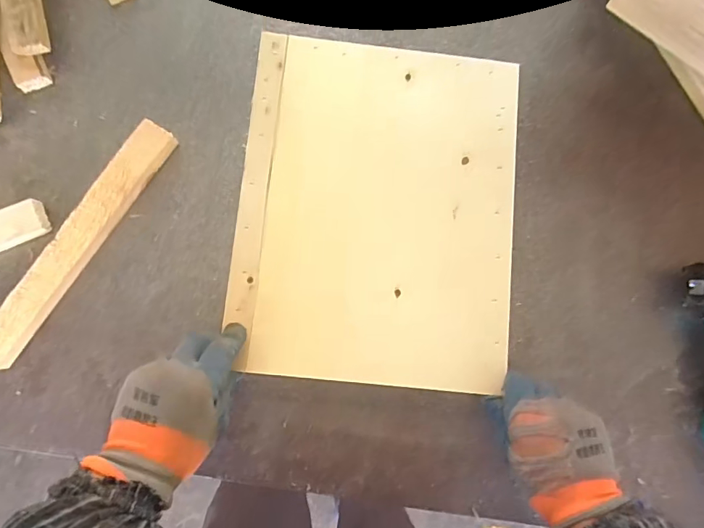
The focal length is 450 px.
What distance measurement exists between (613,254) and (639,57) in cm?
25.6

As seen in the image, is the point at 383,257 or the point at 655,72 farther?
the point at 655,72

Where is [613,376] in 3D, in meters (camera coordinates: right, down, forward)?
(0.281, 0.121, 0.482)

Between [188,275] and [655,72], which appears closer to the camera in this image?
[188,275]

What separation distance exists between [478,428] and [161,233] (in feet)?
1.299

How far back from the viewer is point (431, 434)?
1.566ft

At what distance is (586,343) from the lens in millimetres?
485

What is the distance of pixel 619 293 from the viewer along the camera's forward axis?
490 millimetres

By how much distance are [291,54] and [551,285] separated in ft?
1.255

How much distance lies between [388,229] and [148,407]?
0.914ft

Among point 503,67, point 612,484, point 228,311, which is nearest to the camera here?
point 612,484

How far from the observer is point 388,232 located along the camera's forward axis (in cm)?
48.6

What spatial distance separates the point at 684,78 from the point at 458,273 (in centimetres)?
37.8

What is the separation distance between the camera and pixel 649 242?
0.500 metres

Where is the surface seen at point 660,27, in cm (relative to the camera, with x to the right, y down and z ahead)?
(30.6, -23.4, 44.2)

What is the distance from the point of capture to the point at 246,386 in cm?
47.4

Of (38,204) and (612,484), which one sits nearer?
(612,484)

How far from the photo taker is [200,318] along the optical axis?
18.87 inches

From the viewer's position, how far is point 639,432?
480 millimetres

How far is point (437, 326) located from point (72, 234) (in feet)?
1.259

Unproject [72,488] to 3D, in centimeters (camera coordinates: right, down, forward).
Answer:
(-20.5, 16.5, 33.9)

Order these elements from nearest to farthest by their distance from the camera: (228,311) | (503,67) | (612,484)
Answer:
(612,484) < (228,311) < (503,67)

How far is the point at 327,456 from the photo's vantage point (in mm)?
470
